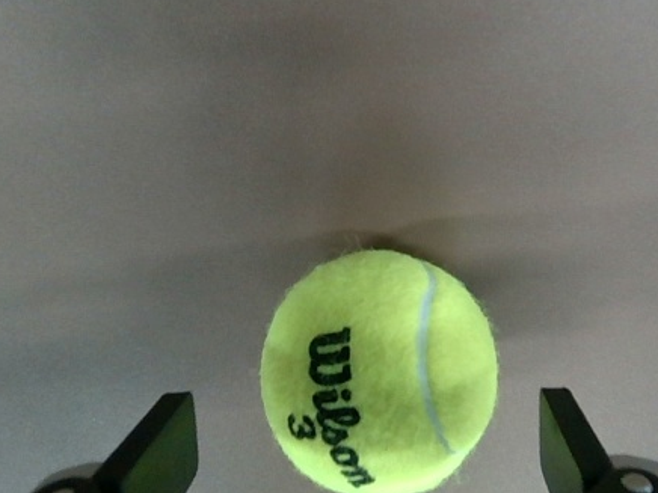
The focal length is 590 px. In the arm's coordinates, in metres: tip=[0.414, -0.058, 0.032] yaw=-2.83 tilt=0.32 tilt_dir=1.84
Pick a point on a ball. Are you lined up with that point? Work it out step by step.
Ball: at (378, 370)
Going straight down, the gripper lands at: (368, 400)
Offset right in the image ≈ 0.004 m
Offset up in the image ≈ 0.027 m
Image right, in the arm's axes = (cos(yaw), sin(yaw)) = (cos(-2.83), sin(-2.83)) = (-0.952, -0.307)
Image up, in the arm's axes = (-sin(yaw), cos(yaw)) = (0.307, -0.952)
Move = offset right · image right + offset up · image up = 0.004 · (-0.952, -0.307) + 0.027 · (0.307, -0.952) = (0.004, -0.027) m
Goal = tip + move = (0.414, -0.058) + (0.004, -0.027) = (0.418, -0.085) m
Distance to move = √(0.004² + (-0.027)²) = 0.027 m
Lined up (within 0.02 m)? 0.027 ≥ 0.02, so no
